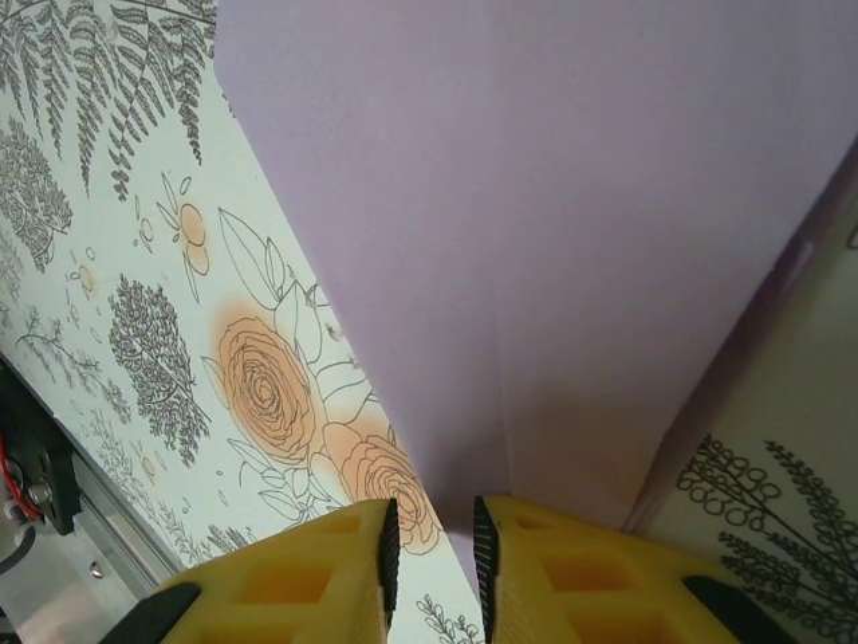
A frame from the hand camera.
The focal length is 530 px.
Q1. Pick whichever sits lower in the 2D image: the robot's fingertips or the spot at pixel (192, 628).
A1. The spot at pixel (192, 628).

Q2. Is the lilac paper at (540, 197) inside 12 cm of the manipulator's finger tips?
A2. Yes.

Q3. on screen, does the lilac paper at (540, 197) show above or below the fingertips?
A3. Above.

